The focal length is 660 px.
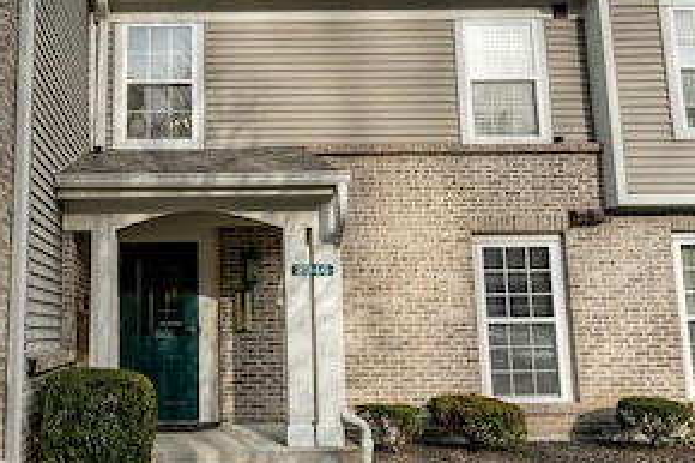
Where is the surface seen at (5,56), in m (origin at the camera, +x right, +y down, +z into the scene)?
(-2.37, -1.23, 4.23)

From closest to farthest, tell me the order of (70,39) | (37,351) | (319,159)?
(37,351), (70,39), (319,159)

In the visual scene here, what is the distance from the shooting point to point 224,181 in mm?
6822

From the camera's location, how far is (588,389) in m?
9.11

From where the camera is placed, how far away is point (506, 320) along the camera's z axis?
9129mm

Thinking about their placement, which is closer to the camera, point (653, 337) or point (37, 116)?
point (37, 116)

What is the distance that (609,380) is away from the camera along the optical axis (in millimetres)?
9202

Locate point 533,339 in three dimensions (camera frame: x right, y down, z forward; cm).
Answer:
(226, 140, 921)

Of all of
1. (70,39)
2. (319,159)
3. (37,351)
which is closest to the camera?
(37,351)

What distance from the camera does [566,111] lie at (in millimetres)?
9707

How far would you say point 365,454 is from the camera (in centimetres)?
674

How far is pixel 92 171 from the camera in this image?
645cm

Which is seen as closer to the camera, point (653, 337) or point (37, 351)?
point (37, 351)

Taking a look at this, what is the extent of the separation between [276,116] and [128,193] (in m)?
3.00

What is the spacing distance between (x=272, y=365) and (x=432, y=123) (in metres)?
3.89

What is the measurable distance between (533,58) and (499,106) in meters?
0.79

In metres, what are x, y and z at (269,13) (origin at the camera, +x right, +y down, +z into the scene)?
(-1.13, -2.99, 9.14)

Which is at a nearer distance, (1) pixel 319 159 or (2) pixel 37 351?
(2) pixel 37 351

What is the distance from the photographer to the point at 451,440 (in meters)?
8.41

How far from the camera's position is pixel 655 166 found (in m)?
9.48

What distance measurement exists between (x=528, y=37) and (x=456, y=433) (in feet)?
17.6

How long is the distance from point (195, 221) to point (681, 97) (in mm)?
6408

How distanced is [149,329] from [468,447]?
4142mm
